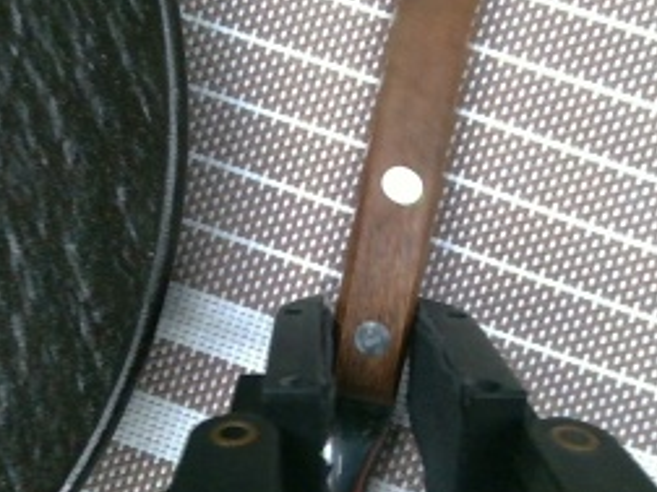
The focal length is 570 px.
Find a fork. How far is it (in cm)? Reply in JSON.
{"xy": [400, 212], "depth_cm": 8.7}
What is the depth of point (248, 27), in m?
0.115
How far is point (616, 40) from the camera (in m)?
0.112
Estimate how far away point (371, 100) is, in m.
0.114
